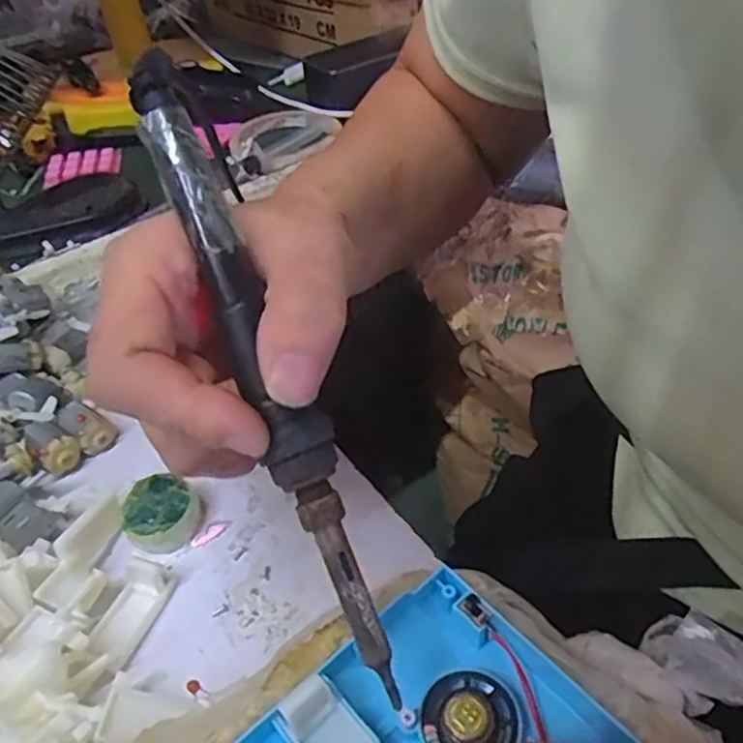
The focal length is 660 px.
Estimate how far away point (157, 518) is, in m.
0.29
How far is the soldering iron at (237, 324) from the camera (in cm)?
18.4
